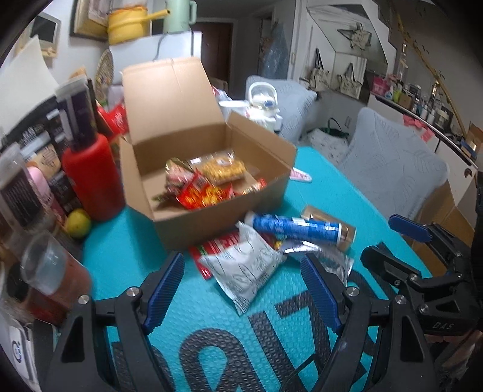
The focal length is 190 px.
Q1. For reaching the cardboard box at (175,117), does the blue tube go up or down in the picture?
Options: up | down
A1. up

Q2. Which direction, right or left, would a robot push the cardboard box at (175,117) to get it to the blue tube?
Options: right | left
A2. right

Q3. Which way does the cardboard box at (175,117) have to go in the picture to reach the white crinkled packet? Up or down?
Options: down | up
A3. down

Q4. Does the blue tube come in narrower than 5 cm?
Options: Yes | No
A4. Yes

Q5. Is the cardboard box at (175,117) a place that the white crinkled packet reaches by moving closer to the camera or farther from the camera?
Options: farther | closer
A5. farther

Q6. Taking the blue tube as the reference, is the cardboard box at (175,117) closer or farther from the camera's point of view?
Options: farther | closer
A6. farther

